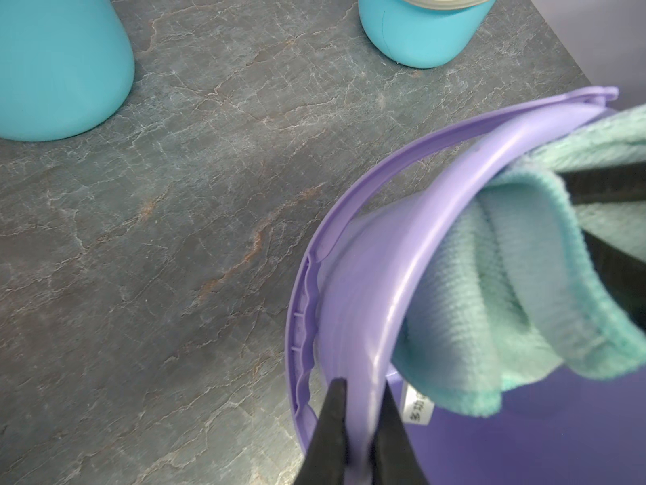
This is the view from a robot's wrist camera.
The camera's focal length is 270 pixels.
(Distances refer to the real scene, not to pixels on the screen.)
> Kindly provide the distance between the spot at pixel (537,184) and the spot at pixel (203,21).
44.5 centimetres
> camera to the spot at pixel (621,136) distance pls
6.6 centimetres
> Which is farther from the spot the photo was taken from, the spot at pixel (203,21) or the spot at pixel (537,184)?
the spot at pixel (203,21)
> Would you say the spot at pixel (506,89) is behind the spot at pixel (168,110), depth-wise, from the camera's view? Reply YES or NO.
YES
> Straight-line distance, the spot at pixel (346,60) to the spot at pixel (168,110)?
23.4 centimetres
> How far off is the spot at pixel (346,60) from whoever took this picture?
37.5 centimetres
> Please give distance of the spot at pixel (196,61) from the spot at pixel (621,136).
41.2 centimetres
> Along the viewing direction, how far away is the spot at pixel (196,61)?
35.1 centimetres
